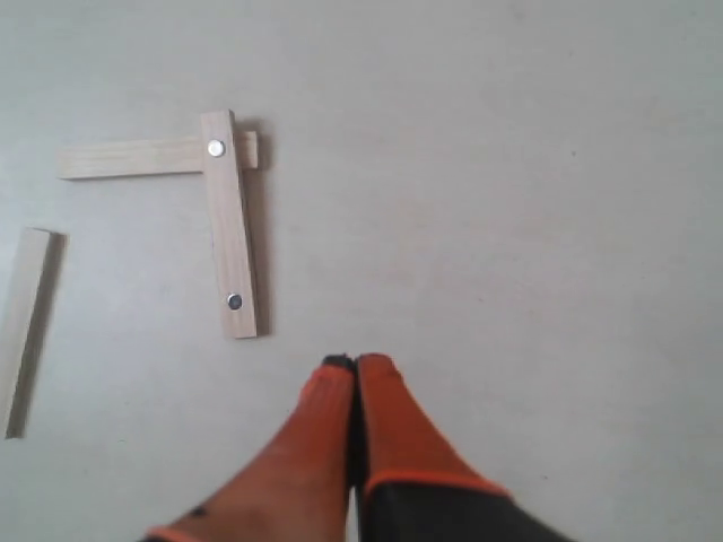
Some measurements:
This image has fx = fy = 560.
How far away does the point at column 64, row 309 sit from the point where this was shot in meters?

The camera is 0.295 metres from the point at column 64, row 309.

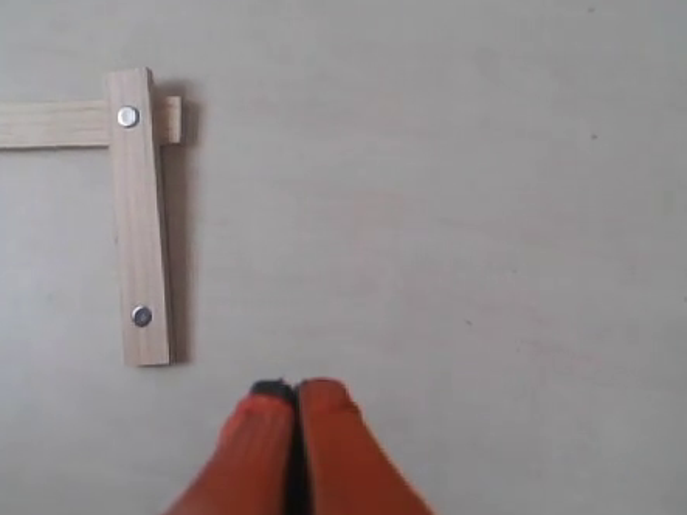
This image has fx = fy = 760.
How far away does the point at column 424, row 169 sit from the point where this was shot in meters?

The camera is 0.276 metres from the point at column 424, row 169.

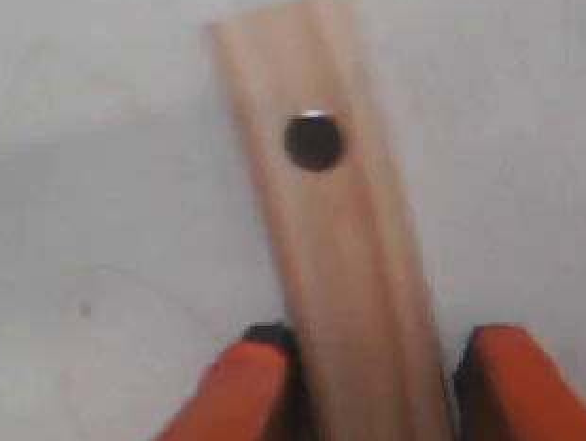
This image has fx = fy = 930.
How far away does the point at column 286, row 281 sit from the point where this was shot in meters?

The camera is 0.123 metres from the point at column 286, row 281.

